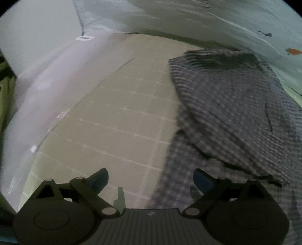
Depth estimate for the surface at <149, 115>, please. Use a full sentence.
The scene depth at the surface at <149, 115> is 26.4 centimetres.
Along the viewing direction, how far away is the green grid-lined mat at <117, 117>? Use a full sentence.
The picture puts the green grid-lined mat at <117, 117> at a depth of 26.0 centimetres.
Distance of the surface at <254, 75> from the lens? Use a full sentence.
The surface at <254, 75> lies at roughly 31.9 centimetres from the camera.
